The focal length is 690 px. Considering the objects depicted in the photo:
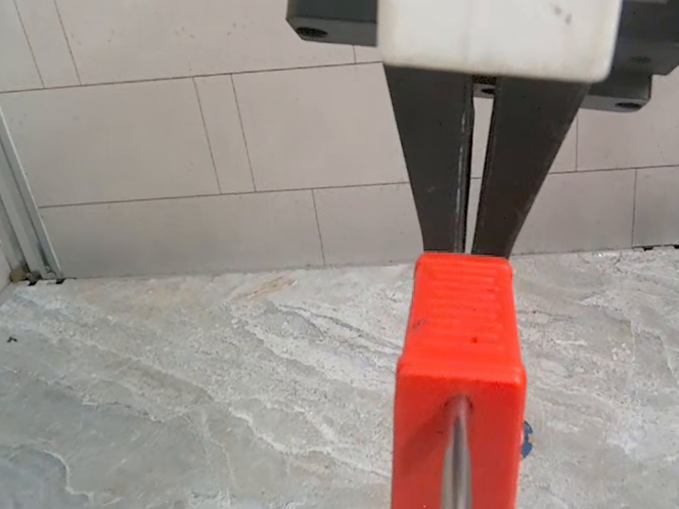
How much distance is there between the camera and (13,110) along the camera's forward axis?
0.72 metres

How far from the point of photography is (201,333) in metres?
0.64

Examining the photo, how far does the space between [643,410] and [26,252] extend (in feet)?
2.10

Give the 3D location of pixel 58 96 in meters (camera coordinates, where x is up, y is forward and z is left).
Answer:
(0.150, 0.709, 0.272)

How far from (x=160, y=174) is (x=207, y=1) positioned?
0.606 ft

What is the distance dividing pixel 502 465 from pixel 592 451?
0.39 meters

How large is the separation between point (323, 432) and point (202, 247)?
0.32 metres

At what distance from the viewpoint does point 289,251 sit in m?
0.77

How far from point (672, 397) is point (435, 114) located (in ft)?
1.37

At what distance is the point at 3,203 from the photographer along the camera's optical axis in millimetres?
758

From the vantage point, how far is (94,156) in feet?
2.43

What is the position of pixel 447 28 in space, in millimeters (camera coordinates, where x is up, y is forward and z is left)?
(26, 81, -13)

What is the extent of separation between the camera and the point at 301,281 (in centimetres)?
67.4

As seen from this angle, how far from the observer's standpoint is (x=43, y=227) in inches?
31.28

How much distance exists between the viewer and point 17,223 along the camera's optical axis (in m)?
0.77

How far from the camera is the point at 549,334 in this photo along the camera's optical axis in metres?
0.56

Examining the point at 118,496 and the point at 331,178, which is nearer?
the point at 118,496

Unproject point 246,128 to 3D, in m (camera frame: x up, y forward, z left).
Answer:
(0.121, 0.702, 0.090)

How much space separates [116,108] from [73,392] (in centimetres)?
26.0
